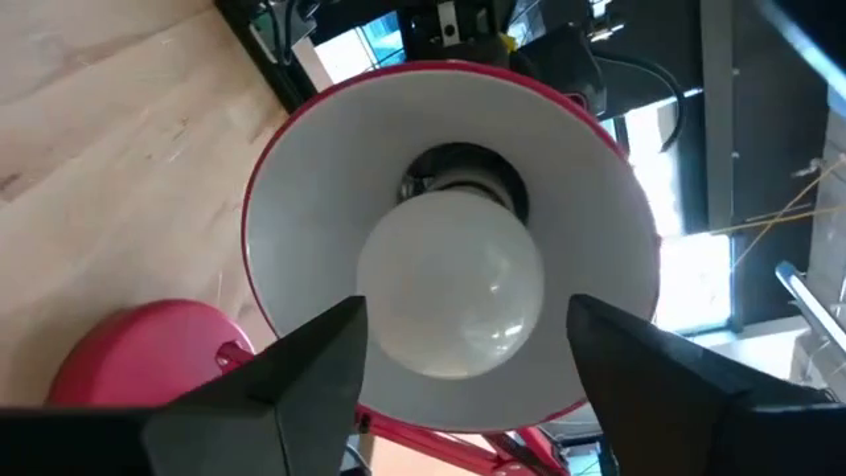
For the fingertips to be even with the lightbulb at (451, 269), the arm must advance 2.5 cm.
